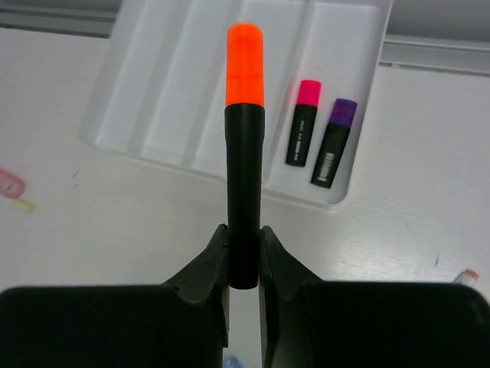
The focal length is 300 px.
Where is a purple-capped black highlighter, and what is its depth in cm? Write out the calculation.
Location: (338, 130)
Edge pixels: (319, 185), (348, 99)
Size in the image = √((348 − 319)² + (185 − 99)²) = 91 px
Actual size ≈ 10.5 cm
Depth = focal length × actual size / size in the image = 300 × 10.5 / 91 = 34.6 cm
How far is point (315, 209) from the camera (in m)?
0.351
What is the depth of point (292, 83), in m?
0.378
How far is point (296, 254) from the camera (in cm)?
34.6
